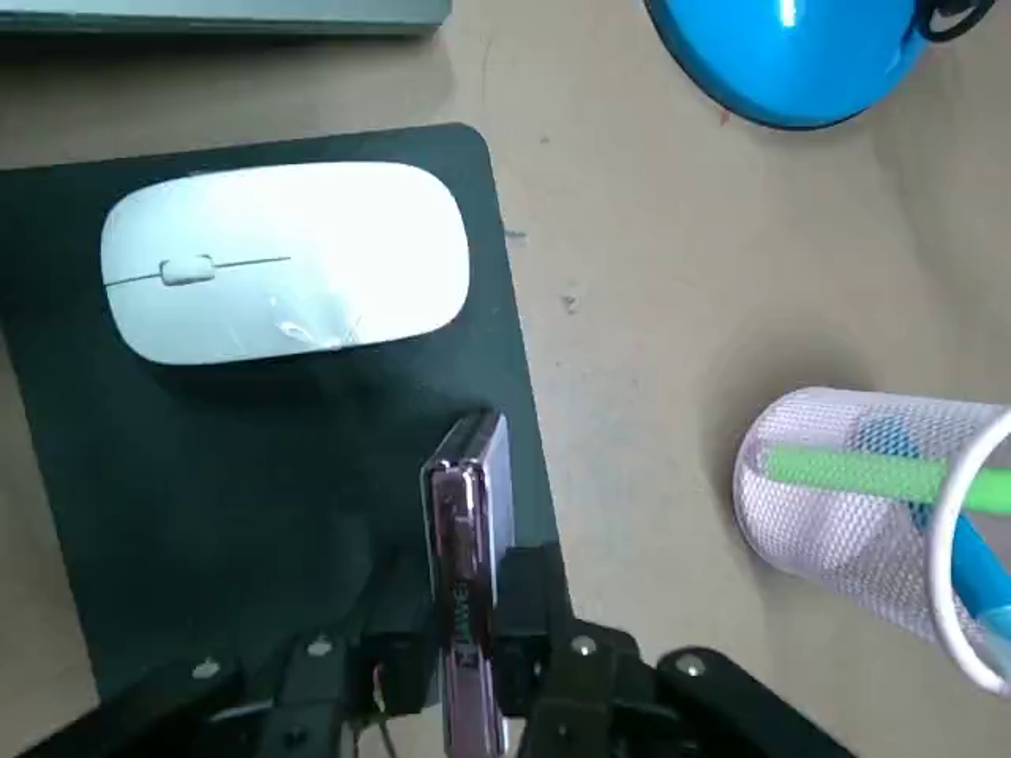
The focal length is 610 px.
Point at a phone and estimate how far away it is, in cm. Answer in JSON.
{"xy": [462, 548], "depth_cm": 13.1}
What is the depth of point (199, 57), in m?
0.199
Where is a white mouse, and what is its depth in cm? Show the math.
Position in the image: (247, 264)
Edges: (104, 281), (467, 238)
Span in the image = sqrt((467 - 104)^2 + (281 - 238)^2) = 366 px
Physical span ≈ 11.1 cm
Distance from the camera = focal length * physical span / span in the image = 610 * 11.1 / 366 = 18.5 cm
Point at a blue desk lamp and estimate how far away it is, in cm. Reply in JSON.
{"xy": [787, 63], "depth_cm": 24.2}
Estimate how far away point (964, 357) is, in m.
0.283
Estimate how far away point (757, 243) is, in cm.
25.3
